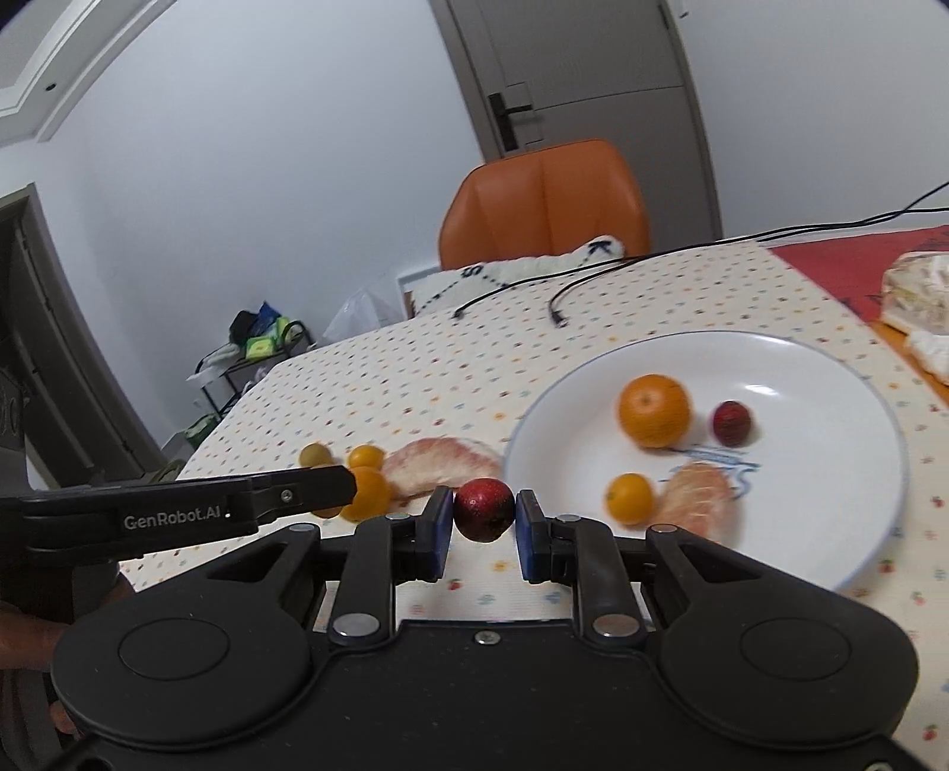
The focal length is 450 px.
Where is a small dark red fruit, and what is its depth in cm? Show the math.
Pixel: (484, 509)
Edges: (484, 478), (484, 542)
Apparent span = 542 - 478 = 64 px
Real span ≈ 2.0 cm
Distance from the camera = focal length · real span / apparent span = 450 · 2.0 / 64 = 14.1 cm
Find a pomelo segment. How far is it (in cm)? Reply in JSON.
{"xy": [697, 494], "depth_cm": 18.1}
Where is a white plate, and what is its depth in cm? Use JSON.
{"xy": [855, 385], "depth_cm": 18.0}
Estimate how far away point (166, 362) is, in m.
2.09
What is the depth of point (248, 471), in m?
0.38
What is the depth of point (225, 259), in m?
1.78
